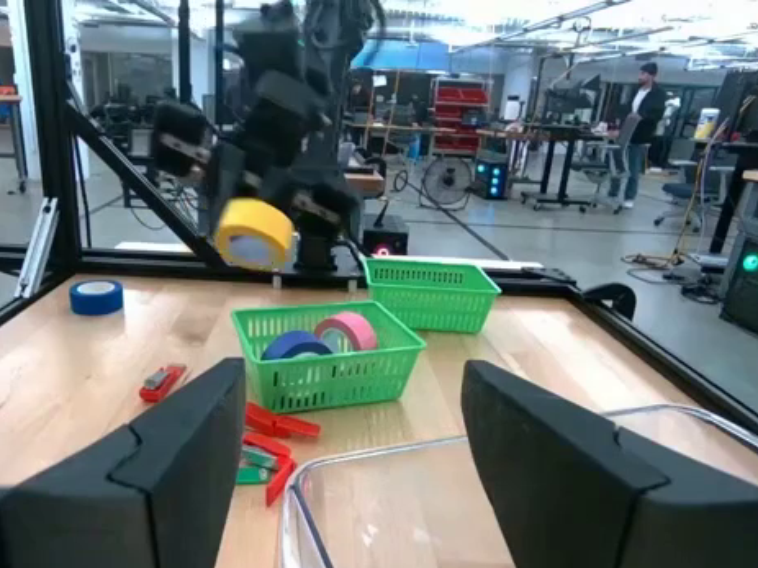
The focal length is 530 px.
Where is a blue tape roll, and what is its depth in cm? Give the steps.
Position in the image: (298, 346)
Edge pixels: (268, 346), (321, 341)
Span in pixels = sqrt((321 - 268)^2 + (346 - 341)^2) = 53 px
Actual span ≈ 4.4 cm
Distance = focal length * actual span / span in pixels = 530 * 4.4 / 53 = 44.0 cm
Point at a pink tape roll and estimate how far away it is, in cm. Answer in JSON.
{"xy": [347, 329], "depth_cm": 47.3}
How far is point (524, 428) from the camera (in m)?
0.081
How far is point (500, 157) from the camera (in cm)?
465.0
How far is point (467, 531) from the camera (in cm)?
33.0
